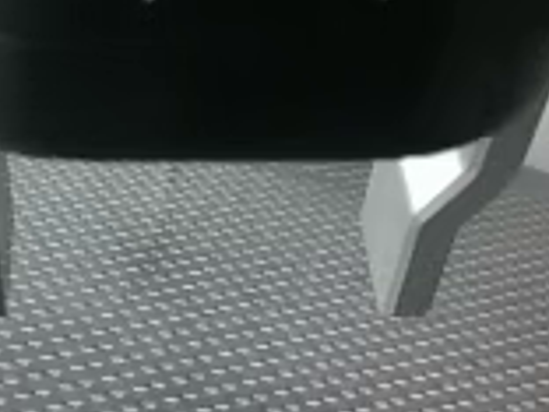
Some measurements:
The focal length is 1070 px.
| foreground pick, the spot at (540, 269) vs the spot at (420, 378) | The spot at (420, 378) |
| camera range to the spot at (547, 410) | 715 millimetres |
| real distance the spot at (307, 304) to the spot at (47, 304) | 185 millimetres |
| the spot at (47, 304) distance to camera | 678 millimetres |
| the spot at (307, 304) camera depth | 753 millimetres |
